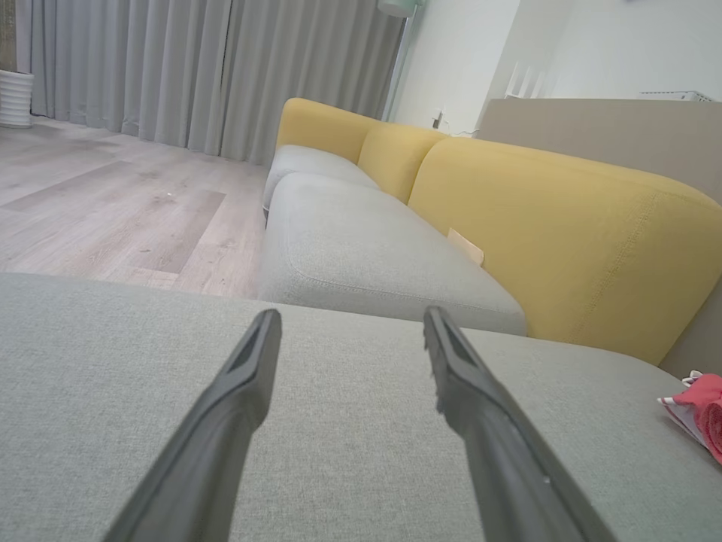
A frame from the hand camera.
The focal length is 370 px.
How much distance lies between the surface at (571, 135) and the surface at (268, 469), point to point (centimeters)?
144 cm

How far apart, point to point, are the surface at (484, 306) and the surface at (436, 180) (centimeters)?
86 cm

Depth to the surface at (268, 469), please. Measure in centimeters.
24 cm

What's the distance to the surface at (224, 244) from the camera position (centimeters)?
155 cm

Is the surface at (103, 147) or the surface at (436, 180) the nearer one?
The surface at (436, 180)

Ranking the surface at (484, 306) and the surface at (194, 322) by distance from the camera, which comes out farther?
The surface at (484, 306)

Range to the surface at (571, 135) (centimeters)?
129 cm

